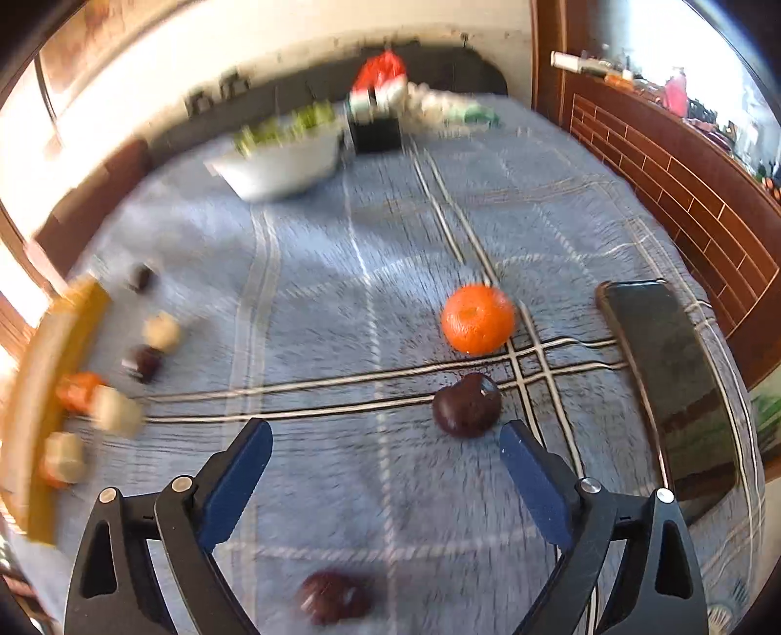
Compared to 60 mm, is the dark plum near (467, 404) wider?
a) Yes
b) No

b) No

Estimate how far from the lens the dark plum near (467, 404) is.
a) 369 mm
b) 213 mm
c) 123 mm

c) 123 mm

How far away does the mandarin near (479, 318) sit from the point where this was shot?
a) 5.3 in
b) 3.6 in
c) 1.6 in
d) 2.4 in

a) 5.3 in

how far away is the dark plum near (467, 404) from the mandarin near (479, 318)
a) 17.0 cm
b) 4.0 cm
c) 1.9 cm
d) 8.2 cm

b) 4.0 cm

